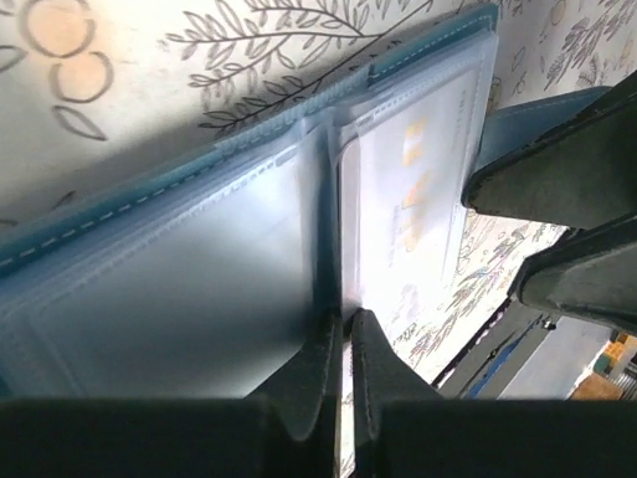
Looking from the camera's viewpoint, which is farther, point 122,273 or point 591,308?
point 591,308

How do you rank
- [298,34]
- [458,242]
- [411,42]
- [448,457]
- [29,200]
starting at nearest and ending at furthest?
[448,457]
[29,200]
[298,34]
[411,42]
[458,242]

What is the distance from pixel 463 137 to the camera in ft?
0.519

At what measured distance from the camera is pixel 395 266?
0.163 meters

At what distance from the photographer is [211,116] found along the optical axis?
0.104 meters

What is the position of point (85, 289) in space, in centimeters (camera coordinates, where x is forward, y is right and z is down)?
(8.9, -3.8, 0.8)

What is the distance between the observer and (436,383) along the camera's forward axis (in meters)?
0.283

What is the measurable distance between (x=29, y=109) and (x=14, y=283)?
2.6cm

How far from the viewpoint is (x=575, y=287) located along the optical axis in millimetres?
132

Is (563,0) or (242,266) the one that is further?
(563,0)

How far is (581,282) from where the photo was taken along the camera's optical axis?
13.1cm

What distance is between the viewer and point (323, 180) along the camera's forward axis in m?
0.121

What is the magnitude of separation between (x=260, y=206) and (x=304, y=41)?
0.035m

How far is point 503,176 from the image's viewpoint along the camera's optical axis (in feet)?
0.549

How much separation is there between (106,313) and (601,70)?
0.801ft

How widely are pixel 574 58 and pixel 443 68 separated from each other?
0.113 m

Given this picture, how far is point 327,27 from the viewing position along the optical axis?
114mm

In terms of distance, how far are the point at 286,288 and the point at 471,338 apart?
7.62 inches

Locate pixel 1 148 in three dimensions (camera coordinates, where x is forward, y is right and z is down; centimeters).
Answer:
(8.1, -4.6, -1.3)

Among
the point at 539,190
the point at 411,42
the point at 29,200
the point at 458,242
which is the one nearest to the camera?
the point at 29,200

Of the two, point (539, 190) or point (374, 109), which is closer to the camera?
point (374, 109)

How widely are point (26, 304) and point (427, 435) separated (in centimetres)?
7.2

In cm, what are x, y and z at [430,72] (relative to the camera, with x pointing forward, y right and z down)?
(13.1, 2.8, -4.1)
